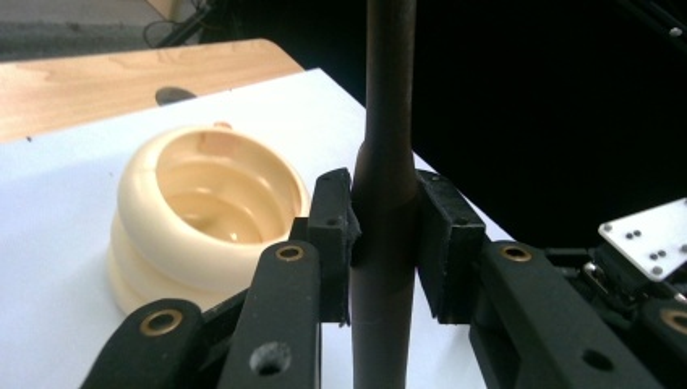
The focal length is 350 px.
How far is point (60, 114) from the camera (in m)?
0.297
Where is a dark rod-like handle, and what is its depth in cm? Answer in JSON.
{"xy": [388, 122], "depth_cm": 8.7}
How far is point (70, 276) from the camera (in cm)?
20.9
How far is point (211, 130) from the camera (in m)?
0.208
